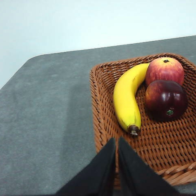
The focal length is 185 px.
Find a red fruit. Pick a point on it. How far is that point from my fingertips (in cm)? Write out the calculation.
Where the fingertips would meet: pixel (118, 142), depth ≈ 12.3 cm
Red fruit: pixel (165, 70), depth ≈ 31.5 cm
Ahead = object depth - fingertip depth = 31.5 - 12.3 = 19.2 cm
Right of the fingertips ≈ 8.1 cm
Down from the fingertips ≈ -7.6 cm
Straight-line distance = √(ahead² + right² + down²) = √(19.2² + 8.1² + (-7.6)²) = 22.2 cm
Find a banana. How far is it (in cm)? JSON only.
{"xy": [126, 98], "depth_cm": 29.1}
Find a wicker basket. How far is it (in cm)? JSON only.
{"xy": [106, 123], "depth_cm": 24.2}
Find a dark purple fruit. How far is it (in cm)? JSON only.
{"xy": [166, 99], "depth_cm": 27.0}
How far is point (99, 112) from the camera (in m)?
0.249
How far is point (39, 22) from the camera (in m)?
0.632
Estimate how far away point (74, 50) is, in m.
0.696
